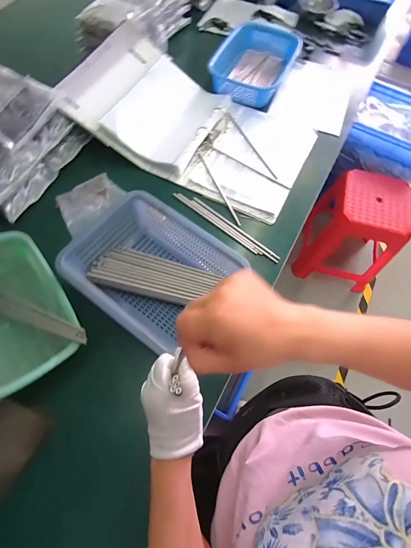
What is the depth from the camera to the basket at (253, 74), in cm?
84.9
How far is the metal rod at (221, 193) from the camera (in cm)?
71.3
